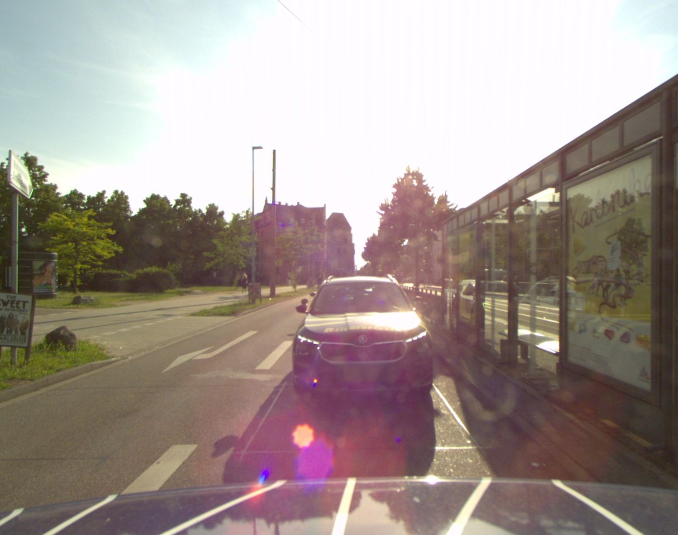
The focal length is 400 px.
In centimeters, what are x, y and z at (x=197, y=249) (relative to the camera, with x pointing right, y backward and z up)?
(-1938, -5595, 240)

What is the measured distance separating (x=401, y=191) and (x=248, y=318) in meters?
8.28

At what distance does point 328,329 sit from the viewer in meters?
5.24

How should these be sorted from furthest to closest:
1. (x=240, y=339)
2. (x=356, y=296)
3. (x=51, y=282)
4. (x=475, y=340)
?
(x=51, y=282)
(x=240, y=339)
(x=475, y=340)
(x=356, y=296)

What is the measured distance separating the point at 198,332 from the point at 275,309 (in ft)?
27.4

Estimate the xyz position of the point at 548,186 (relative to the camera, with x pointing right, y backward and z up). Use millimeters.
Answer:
(2237, -4185, 853)

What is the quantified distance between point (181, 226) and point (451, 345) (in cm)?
5588

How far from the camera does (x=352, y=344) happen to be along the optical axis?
4.50 metres

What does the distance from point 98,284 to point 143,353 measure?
33.6m

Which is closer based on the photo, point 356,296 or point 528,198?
point 528,198

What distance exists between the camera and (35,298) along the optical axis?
21.8m

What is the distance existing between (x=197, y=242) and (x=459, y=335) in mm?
53119

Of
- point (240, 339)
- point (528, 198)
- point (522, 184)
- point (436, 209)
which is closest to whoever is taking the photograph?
point (528, 198)

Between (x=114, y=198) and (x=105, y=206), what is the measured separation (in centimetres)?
170

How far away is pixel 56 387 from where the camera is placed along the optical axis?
246 inches

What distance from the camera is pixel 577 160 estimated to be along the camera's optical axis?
3.64 meters

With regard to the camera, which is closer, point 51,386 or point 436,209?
point 51,386

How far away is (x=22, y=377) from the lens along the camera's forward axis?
647cm

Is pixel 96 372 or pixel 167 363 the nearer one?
pixel 96 372

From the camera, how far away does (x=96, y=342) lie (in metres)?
10.0

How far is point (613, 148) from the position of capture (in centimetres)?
316

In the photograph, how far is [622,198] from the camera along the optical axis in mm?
3039

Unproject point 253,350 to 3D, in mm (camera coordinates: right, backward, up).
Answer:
(-1949, -9207, -1936)
